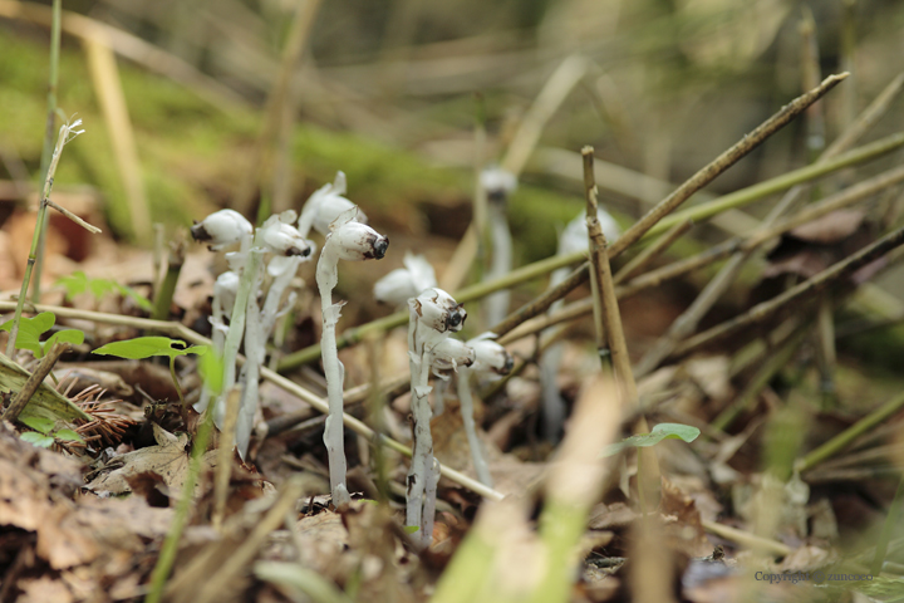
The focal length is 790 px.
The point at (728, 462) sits 37.4 centimeters from the camera.
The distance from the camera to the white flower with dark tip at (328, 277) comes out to 24.7 centimeters.
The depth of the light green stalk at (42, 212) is 25.0 centimeters.
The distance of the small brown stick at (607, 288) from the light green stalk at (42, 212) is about 18.5 centimeters.
